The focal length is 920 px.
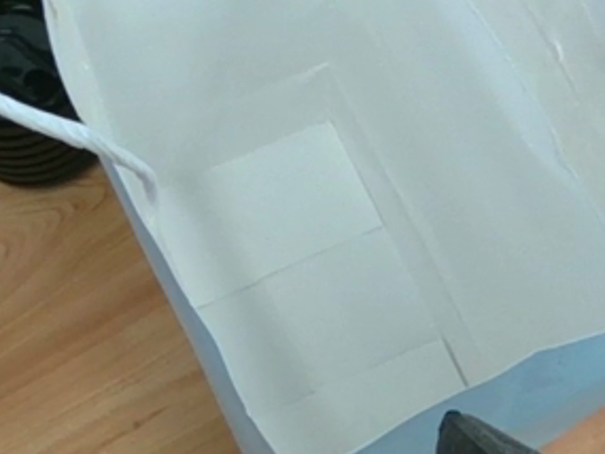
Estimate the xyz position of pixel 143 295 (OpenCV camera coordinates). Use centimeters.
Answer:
(-8.6, 3.7, 48.3)

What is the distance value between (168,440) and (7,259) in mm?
137

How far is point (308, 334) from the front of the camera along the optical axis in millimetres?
472

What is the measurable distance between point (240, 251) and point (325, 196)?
0.054m

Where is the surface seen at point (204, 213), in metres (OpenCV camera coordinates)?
(-0.054, -0.007, 0.497)

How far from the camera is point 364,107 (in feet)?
1.595

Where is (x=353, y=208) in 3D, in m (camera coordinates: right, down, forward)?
(0.025, -0.009, 0.497)

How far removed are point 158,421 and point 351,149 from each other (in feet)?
0.583

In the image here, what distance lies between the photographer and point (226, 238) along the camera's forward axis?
492 millimetres

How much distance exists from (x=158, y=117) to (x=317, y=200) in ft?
0.347

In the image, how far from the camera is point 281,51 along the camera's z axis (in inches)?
17.35

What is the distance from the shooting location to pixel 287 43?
43.5 cm

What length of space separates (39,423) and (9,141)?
145 millimetres

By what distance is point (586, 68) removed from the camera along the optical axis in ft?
0.826

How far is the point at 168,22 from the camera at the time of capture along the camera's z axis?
1.247ft

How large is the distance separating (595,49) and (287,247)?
0.263 metres

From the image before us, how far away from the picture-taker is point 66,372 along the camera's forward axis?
1.530 ft

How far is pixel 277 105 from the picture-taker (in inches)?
18.95
